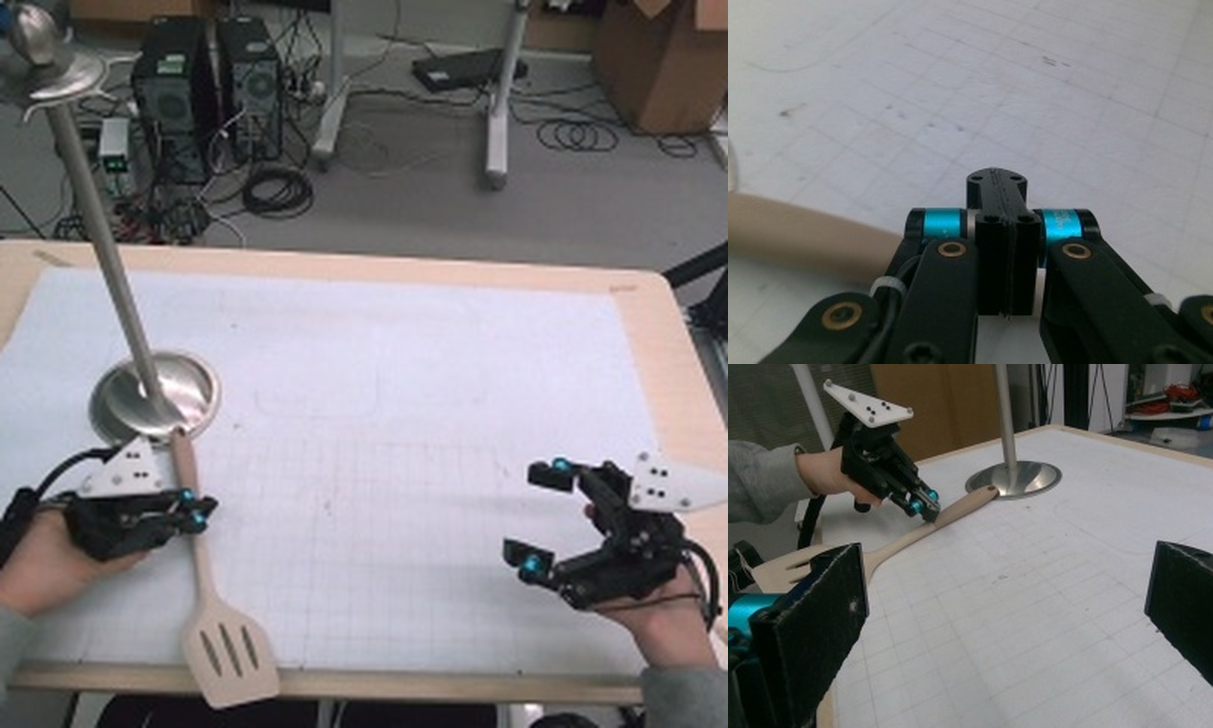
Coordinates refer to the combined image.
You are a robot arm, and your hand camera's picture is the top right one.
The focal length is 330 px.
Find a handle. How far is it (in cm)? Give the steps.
Location: (777, 231)
Opposite edges: (770, 260), (784, 203)
Span in pixels = √((784 - 770)² + (260 - 203)²) = 59 px
Actual span ≈ 2.1 cm
Depth = focal length × actual span / span in pixels = 330 × 2.1 / 59 = 11.7 cm
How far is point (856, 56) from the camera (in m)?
0.19
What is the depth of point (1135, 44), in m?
0.20
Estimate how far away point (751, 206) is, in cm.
11.8
